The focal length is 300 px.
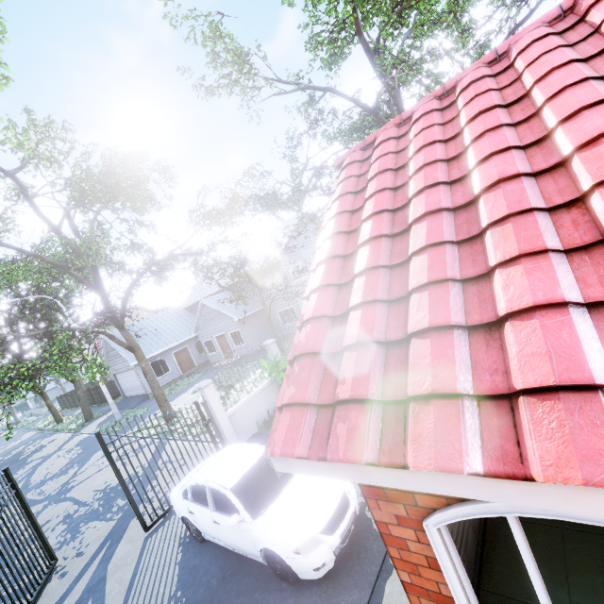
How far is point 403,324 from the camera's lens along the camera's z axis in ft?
7.18

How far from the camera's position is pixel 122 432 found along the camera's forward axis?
18.6m

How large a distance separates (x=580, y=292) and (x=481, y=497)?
1151 millimetres

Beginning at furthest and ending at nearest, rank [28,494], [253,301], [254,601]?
1. [253,301]
2. [28,494]
3. [254,601]

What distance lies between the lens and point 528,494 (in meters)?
1.35

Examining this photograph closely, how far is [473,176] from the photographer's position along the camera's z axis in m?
2.54

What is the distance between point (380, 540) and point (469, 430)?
477 centimetres

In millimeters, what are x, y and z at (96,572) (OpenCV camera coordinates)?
(-4835, 6369, 7113)

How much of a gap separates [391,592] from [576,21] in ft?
22.2

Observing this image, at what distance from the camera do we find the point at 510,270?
1812mm

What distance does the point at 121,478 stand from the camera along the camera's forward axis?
7.57 meters

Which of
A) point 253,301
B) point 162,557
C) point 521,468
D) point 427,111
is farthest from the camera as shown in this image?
point 253,301

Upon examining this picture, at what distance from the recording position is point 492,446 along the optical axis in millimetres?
1443

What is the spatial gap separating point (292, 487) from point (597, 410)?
5.48 meters

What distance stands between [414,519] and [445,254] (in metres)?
2.12

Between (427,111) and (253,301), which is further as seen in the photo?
(253,301)

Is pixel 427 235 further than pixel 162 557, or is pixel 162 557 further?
pixel 162 557

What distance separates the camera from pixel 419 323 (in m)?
2.01

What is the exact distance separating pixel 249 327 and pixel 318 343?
22045 mm

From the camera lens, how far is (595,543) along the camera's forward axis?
347 cm

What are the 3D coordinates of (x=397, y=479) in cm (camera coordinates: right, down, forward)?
(56, 103, 175)

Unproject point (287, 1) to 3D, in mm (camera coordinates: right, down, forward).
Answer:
(-592, -12169, 12227)

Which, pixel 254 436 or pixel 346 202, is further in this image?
pixel 254 436
